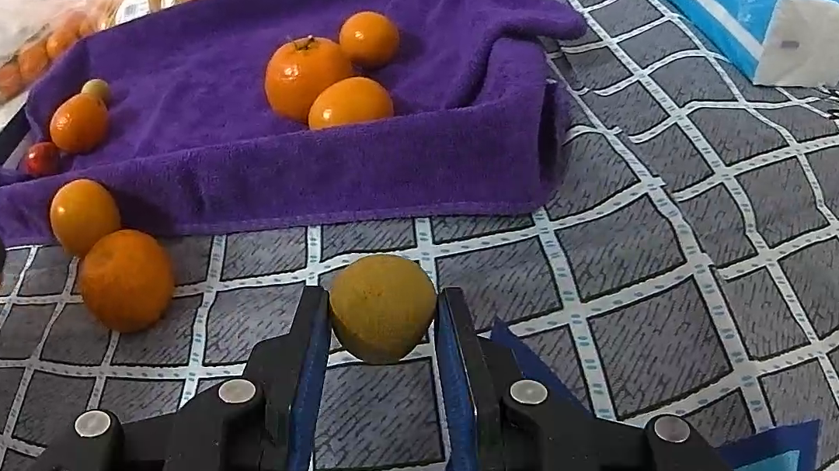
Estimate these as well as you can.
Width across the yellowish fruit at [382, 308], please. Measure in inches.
My estimate is 1.0 inches.
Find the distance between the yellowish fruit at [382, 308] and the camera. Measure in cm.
Maybe 10.5 centimeters.
